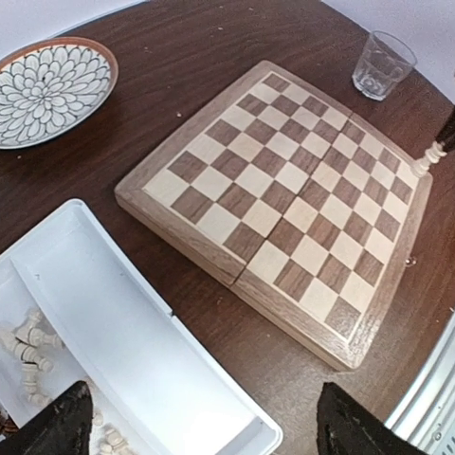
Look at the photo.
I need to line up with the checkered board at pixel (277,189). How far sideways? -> 7.1 cm to the right
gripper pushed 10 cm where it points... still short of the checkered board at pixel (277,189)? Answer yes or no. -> yes
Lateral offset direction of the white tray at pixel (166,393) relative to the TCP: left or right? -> left
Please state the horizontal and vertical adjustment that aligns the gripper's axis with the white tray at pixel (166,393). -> 3.3 cm to the left, then 13.9 cm down
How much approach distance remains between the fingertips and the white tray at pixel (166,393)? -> 11.0 cm
